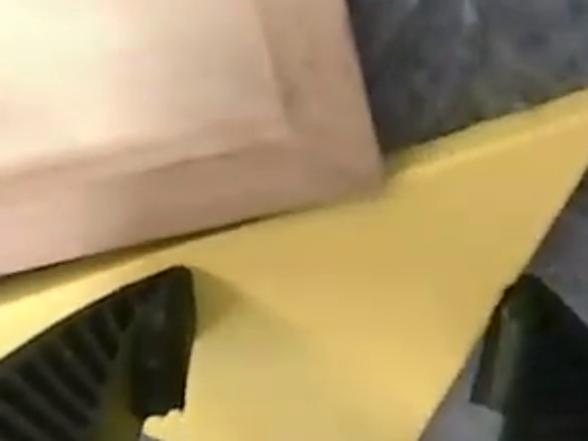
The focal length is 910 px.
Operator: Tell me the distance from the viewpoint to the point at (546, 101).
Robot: Approx. 4.7 in
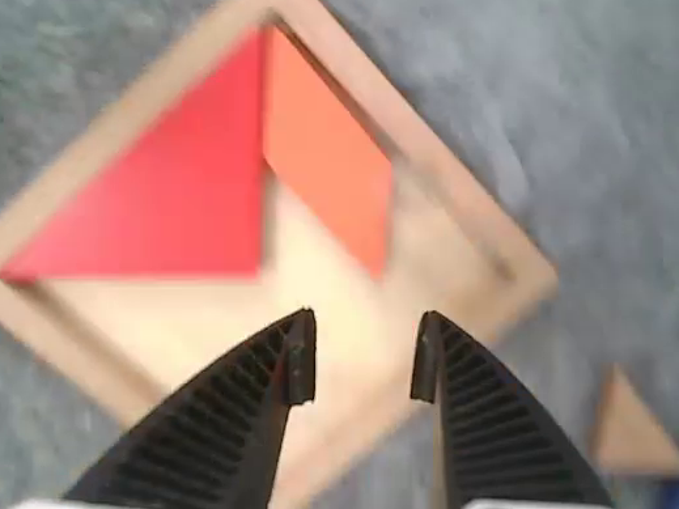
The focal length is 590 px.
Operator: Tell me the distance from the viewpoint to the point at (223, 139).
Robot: Approx. 6.3 in
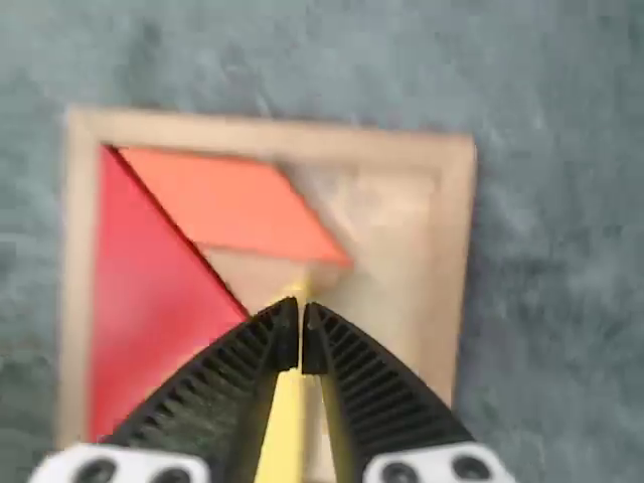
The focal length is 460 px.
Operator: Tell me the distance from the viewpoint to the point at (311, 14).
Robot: Approx. 5.7 in
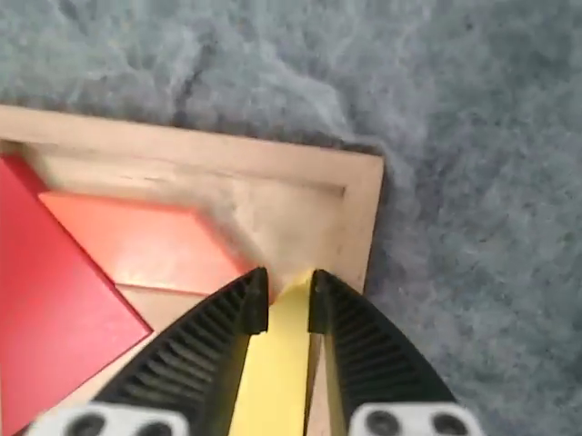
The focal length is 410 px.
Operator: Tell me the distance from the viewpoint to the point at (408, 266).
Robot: Approx. 5.2 in
